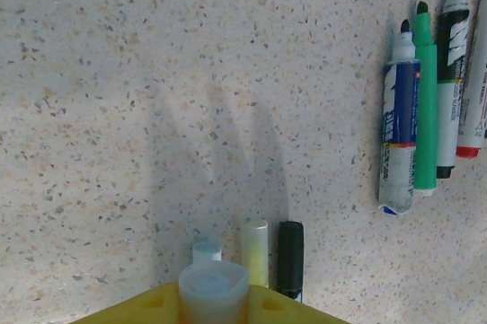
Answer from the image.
Horizontally in the frame, is the hand to the right or left of the yellow marker near x=254, y=251? Left
Getting the yellow marker near x=254, y=251 to the black-banded marker near x=456, y=52 means moving it which way on screen, right or left? Right
Should the red-ended marker near x=478, y=79 go left or right, in this view, to end up in line with the gripper? Left
which way does the red-ended marker near x=478, y=79 need to move to get to the blue marker near x=397, y=123? left or right? Left
Which lateral direction should the end effector move to line up with the green marker near x=424, y=97? Right
is the red-ended marker near x=478, y=79 down or up from the yellow marker near x=254, y=251 in the frame Up
